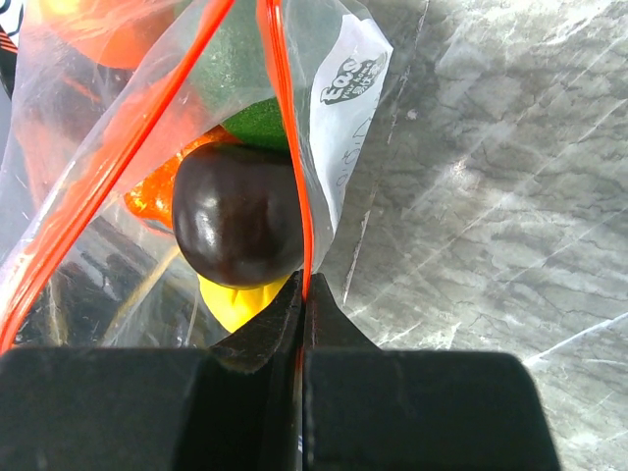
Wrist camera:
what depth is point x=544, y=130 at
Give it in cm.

Depth: 17.0 centimetres.

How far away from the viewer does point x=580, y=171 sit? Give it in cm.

It's about 16.7 centimetres away.

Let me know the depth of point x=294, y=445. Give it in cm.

Maybe 8.2 centimetres.

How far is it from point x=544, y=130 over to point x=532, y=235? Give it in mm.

They're about 51 millimetres apart.

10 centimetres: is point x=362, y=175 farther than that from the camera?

Yes.

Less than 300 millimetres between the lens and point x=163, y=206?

Yes.

